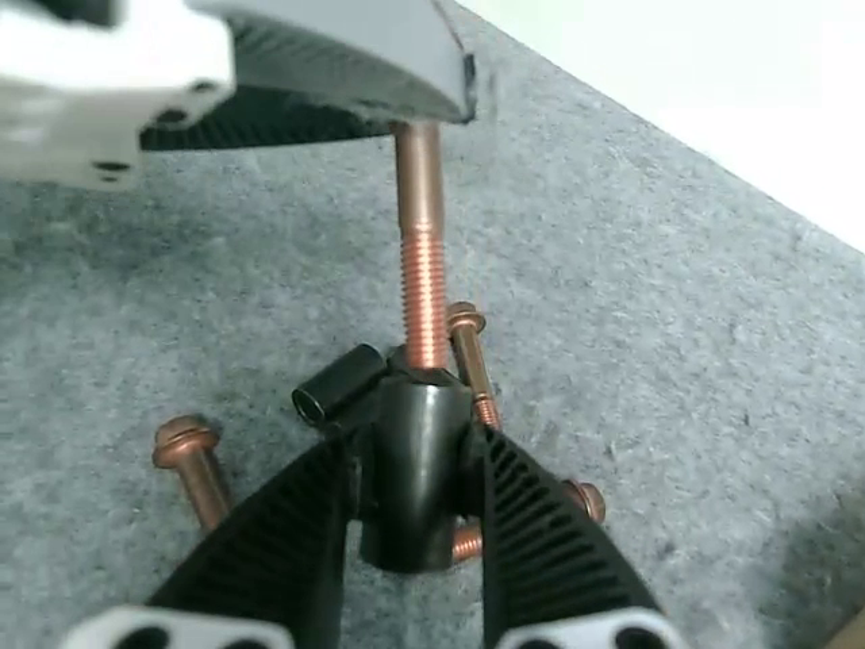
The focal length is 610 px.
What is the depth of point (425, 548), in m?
0.117
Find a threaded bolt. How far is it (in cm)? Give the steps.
Pixel: (421, 258)
Endpoints: (416, 123), (428, 368)
Apparent size = √((428 − 416)² + (368 − 123)²) = 245 px
Physical size ≈ 4.9 cm
Depth = focal length × physical size / apparent size = 610 × 4.9 / 245 = 12.2 cm
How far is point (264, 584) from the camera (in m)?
0.082
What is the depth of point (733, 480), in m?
0.248
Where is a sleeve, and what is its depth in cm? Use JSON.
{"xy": [403, 505], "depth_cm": 11.7}
